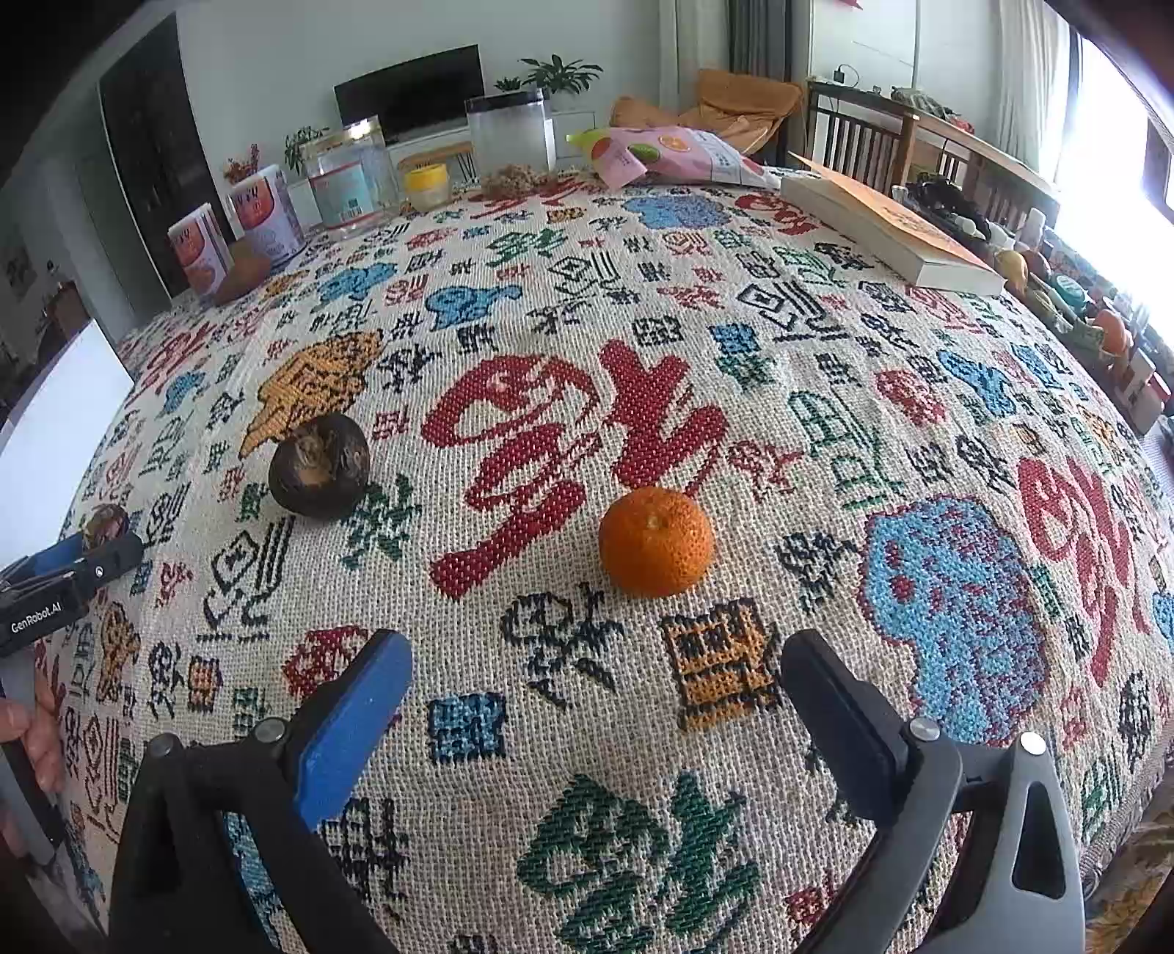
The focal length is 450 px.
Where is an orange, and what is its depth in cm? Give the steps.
Location: (654, 534)
Edges: (599, 541), (713, 541)
Apparent span = 713 − 599 = 114 px
True span ≈ 3.1 cm
Distance = focal length × true span / apparent span = 450 × 3.1 / 114 = 12.2 cm
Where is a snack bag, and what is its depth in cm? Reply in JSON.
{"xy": [682, 153], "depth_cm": 33.3}
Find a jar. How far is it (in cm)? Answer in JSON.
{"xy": [425, 183], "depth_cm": 35.3}
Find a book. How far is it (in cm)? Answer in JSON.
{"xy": [890, 230], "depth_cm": 24.9}
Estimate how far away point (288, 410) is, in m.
0.198
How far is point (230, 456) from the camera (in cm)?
18.5
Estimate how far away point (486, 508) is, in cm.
15.4
